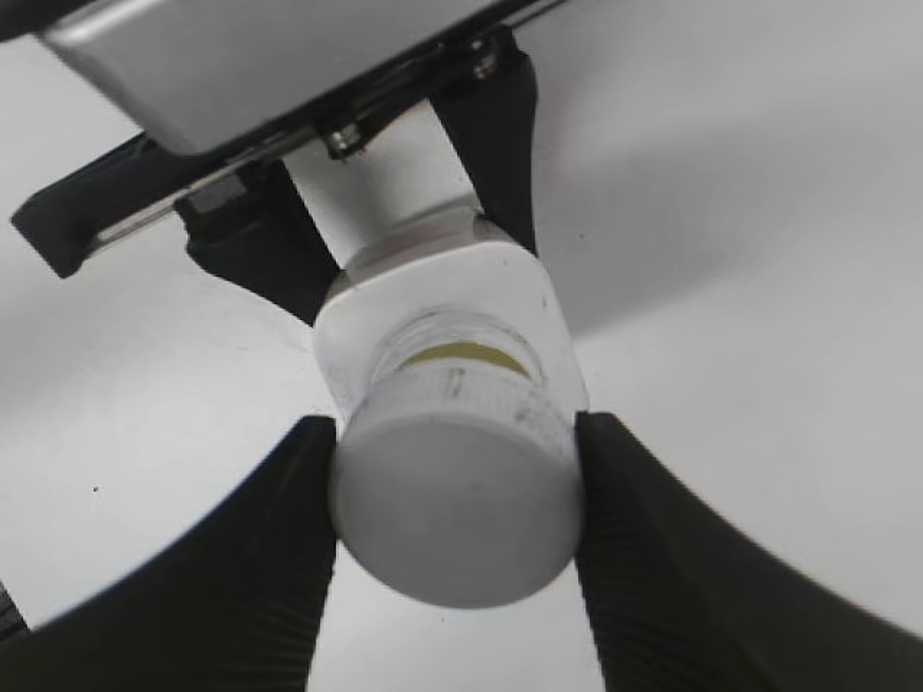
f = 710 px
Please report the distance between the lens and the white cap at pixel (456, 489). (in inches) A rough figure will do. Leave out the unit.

4

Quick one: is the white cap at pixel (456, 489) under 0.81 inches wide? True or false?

false

